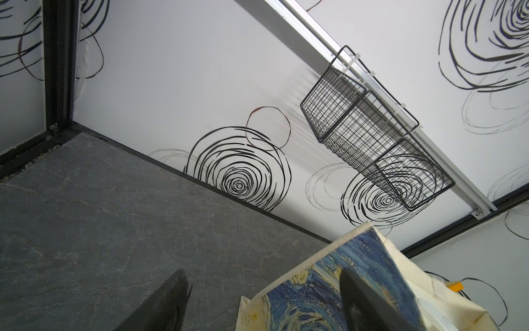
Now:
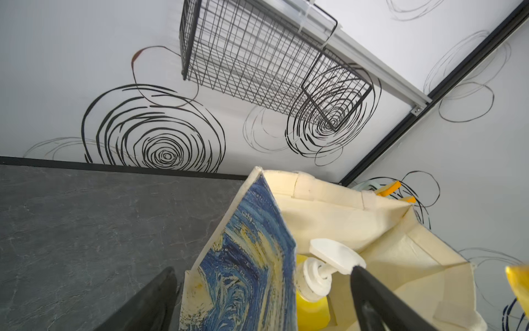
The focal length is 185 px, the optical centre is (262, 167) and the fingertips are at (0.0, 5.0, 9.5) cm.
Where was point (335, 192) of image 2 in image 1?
[409, 268]
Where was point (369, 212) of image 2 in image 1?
[439, 302]
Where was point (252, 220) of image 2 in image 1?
[354, 265]
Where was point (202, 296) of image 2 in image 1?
[257, 326]
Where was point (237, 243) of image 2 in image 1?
[328, 281]
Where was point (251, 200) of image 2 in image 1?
[355, 247]
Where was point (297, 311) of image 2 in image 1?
out of view
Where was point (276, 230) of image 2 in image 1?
[387, 279]
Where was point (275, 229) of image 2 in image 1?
[385, 278]
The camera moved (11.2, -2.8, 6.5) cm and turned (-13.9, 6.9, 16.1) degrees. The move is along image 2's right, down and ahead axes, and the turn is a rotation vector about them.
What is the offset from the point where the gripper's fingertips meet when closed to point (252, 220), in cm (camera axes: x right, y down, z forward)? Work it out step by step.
Same point in image 1: (354, 265)
Lens distortion: small
Without the rotation = (354, 265) rotated by (13.9, -6.9, -16.1) degrees = (337, 188)
Shift in x = 337 - 252 = 85 px
Pixels from centre = 337 - 262 = 75 px
Depth = (focal length × move right - pixels from centre × move ahead) / shift = (185 × 11.2 - 75 × 6.5) / 85 = (2072 - 487.5) / 85 = 1584.5 / 85 = 18.6 cm
Right of the camera ≈ -1.0 cm
Down from the camera ≈ 5.0 cm
Offset = (right, down, depth) - fingertips = (-1.0, 5.0, 18.6) - (0.0, 5.0, 9.5) = (-1.0, 0.0, 9.1) cm
Between the fingers? no
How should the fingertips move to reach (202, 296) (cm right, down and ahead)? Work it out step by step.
Same point in image 1: (257, 326)
Lens distortion: small
Without the rotation = (257, 326) rotated by (13.9, -6.9, -16.1) degrees = (269, 259)
Shift in x = 269 - 202 = 67 px
Pixels from centre = 269 - 262 = 7 px
Depth = (focal length × move right - pixels from centre × move ahead) / shift = (185 × 11.2 - 7 × 6.5) / 67 = (2072 - 45.5) / 67 = 2026.5 / 67 = 30.2 cm
Right of the camera ≈ -9.7 cm
Down from the camera ≈ 19.6 cm
Offset = (right, down, depth) - fingertips = (-9.7, 19.6, 30.2) - (0.0, 5.0, 9.5) = (-9.7, 14.6, 20.7) cm
Between the fingers? no
